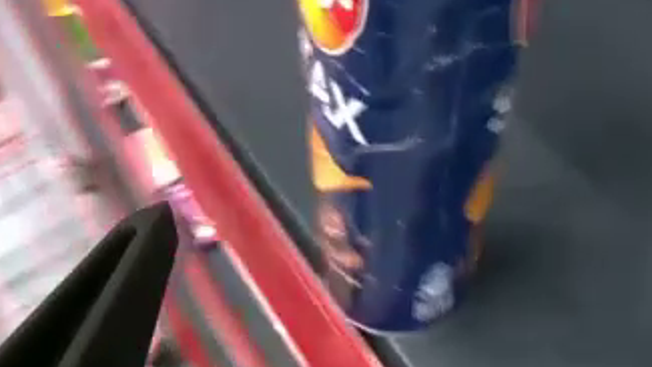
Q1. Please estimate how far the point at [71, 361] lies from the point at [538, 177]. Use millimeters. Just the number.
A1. 292

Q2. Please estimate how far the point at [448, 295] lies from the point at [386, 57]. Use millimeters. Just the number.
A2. 122

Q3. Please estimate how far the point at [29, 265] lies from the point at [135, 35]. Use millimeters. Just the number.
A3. 1059

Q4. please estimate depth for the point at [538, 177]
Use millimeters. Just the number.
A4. 337

